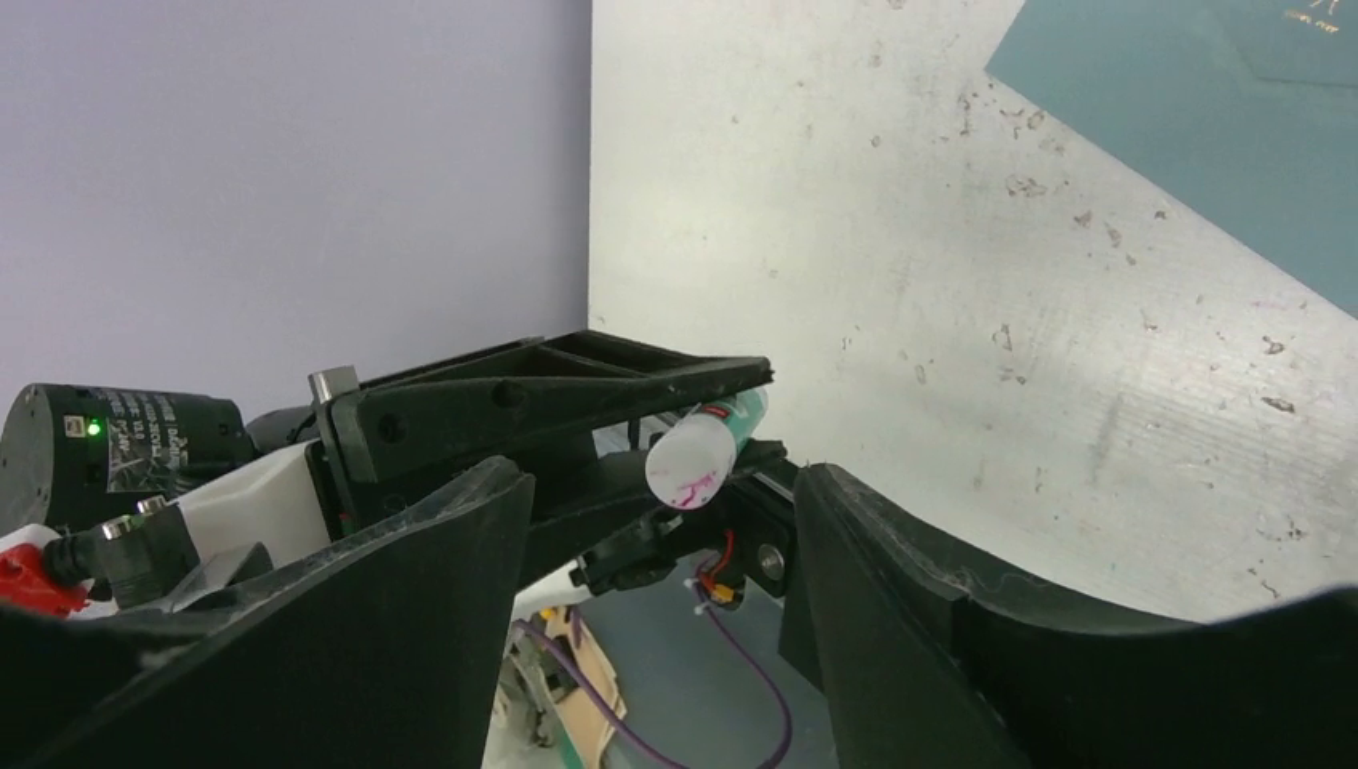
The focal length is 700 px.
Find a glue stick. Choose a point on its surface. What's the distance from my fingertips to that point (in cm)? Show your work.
Where the fingertips would meet: at (659, 468), depth ≈ 14.9 cm
Glue stick: at (691, 460), depth ≈ 17.7 cm
Ahead = object depth - fingertip depth = 17.7 - 14.9 = 2.8 cm
Right of the fingertips ≈ 0.7 cm
Down from the fingertips ≈ 0.1 cm
Straight-line distance = sqrt(ahead^2 + right^2 + down^2) = sqrt(2.8^2 + 0.7^2 + 0.1^2) = 2.9 cm
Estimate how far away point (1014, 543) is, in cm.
39.4
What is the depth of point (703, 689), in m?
0.714
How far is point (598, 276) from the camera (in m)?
0.746
